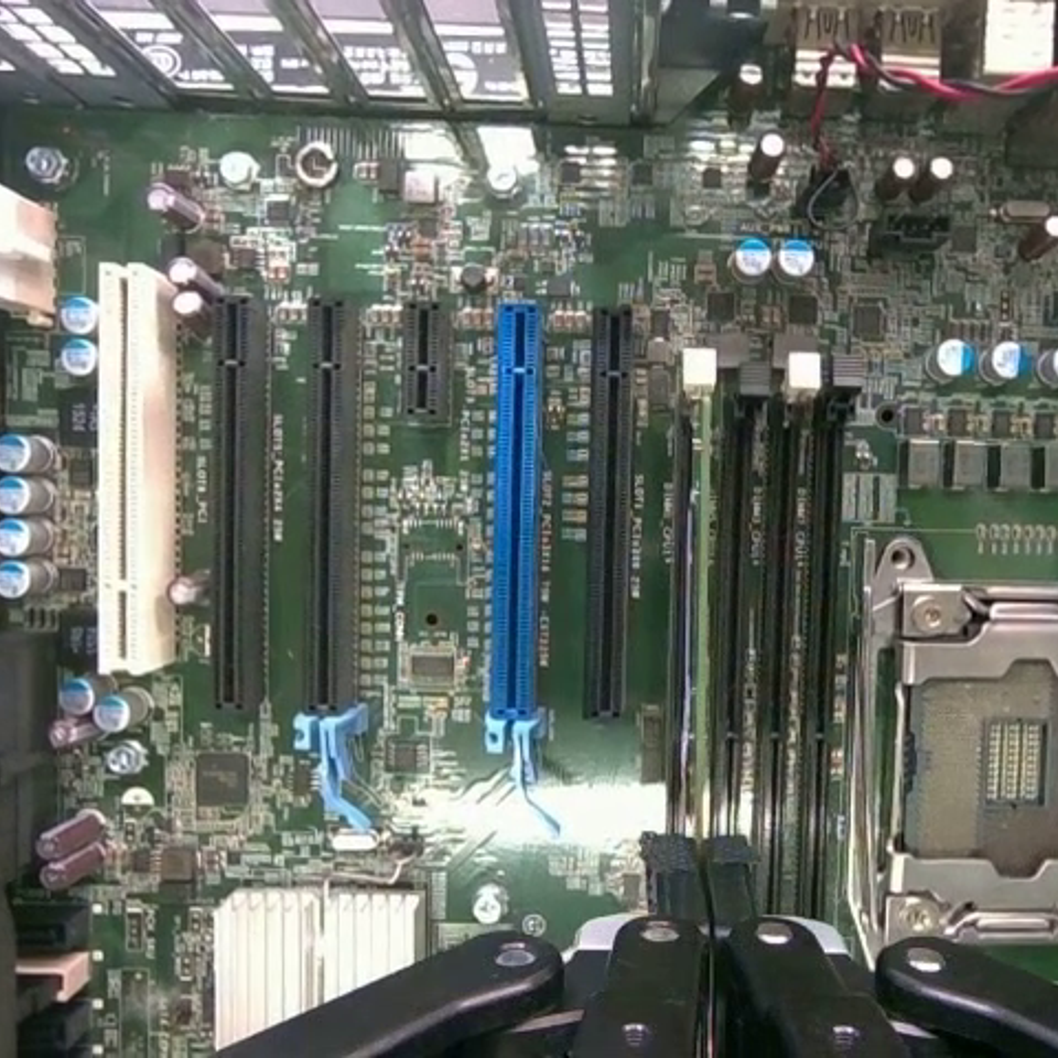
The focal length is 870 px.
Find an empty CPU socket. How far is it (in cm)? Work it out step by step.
Position in the image: (1023, 752)
Endpoints: (1016, 940), (1029, 586)
Size in the image = √((1029 - 1016)² + (940 - 586)²) = 354 px
Real size ≈ 8.3 cm
Distance = focal length × real size / size in the image = 870 × 8.3 / 354 = 20.4 cm
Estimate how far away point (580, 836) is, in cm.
20.2
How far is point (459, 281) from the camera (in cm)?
19.6
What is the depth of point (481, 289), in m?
0.196
